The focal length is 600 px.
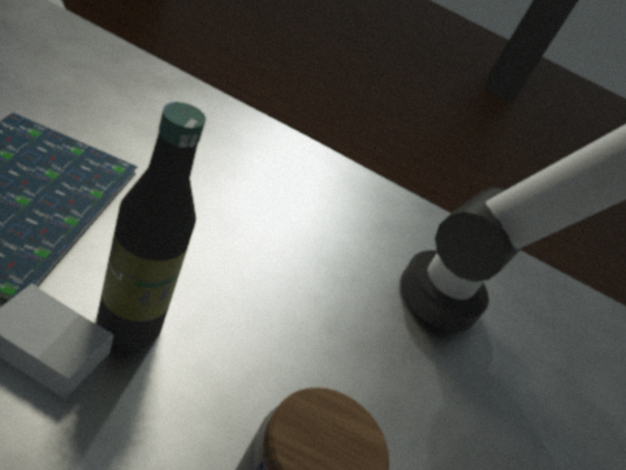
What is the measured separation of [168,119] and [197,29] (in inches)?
101.52

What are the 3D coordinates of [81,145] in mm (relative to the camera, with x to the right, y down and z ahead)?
(-267, -104, 687)

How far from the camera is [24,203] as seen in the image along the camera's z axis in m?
0.595

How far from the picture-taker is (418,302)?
687mm

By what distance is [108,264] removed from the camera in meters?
0.488

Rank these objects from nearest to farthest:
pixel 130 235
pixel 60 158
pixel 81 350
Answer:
pixel 130 235, pixel 81 350, pixel 60 158

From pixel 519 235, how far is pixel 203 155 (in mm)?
402

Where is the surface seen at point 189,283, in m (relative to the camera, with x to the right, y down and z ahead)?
(-0.126, 0.049, 0.611)

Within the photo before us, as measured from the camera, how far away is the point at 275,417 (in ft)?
1.194

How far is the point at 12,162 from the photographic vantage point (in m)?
0.630

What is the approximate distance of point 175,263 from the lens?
0.477 metres

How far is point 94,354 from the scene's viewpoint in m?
0.488

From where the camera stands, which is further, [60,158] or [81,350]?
[60,158]

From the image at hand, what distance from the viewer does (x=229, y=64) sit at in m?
2.641

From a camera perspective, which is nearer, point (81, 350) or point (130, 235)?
point (130, 235)

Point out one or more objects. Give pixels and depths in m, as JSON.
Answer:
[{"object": "book", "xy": [7, 206], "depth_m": 0.585}, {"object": "bottle", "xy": [152, 233], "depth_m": 0.444}, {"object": "box", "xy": [46, 340], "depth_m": 0.480}, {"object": "jar", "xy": [309, 464], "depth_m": 0.349}]

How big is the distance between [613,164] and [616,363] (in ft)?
1.132

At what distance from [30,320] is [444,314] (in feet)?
1.378
